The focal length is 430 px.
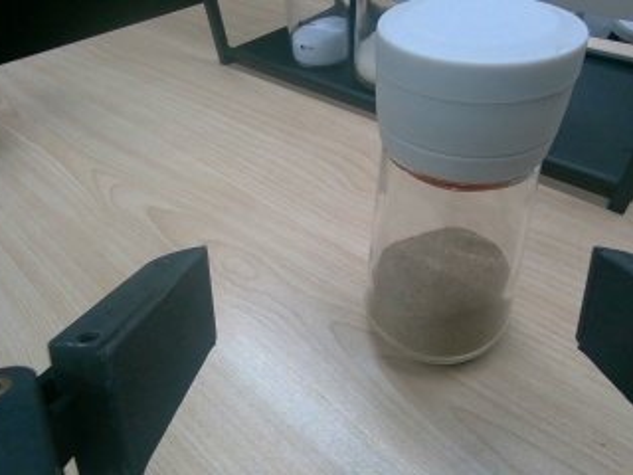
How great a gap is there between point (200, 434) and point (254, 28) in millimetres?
538

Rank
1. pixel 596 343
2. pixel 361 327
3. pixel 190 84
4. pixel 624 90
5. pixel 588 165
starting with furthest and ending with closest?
pixel 190 84, pixel 624 90, pixel 588 165, pixel 361 327, pixel 596 343

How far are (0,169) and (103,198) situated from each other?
0.361ft

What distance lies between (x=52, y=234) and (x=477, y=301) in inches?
10.94

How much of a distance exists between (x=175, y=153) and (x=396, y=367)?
0.860ft

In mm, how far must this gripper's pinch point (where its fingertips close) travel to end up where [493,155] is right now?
46

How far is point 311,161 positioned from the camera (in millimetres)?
345

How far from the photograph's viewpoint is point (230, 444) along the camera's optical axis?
190mm

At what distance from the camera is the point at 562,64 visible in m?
0.109

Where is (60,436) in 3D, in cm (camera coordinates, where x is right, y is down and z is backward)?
(-3.5, 2.7, -6.2)

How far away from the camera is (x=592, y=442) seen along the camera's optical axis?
0.171m

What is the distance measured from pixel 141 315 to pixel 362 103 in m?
0.353

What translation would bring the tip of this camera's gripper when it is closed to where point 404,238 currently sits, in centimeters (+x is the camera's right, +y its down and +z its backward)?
(1.4, -0.6, -5.0)

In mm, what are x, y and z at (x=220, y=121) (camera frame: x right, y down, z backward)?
(-87, -106, -405)

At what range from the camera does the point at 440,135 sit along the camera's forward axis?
4.88 inches

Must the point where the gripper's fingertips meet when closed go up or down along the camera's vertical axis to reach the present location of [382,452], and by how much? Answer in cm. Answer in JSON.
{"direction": "down", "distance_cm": 8.4}

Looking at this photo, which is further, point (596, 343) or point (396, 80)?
point (396, 80)

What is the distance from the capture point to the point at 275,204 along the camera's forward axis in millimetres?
308

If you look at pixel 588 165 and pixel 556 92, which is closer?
pixel 556 92

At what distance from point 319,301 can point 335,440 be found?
7.7 centimetres

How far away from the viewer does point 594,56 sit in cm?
41.2

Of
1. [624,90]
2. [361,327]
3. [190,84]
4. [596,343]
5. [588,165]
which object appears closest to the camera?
[596,343]

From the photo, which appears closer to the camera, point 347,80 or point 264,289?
point 264,289

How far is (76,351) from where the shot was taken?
6.4 centimetres

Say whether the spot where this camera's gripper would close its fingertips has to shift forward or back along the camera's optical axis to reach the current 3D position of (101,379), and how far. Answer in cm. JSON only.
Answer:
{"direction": "back", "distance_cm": 4.7}

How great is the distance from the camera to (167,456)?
18.8 cm

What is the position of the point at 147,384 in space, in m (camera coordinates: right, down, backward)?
(-0.027, 0.024, -0.073)
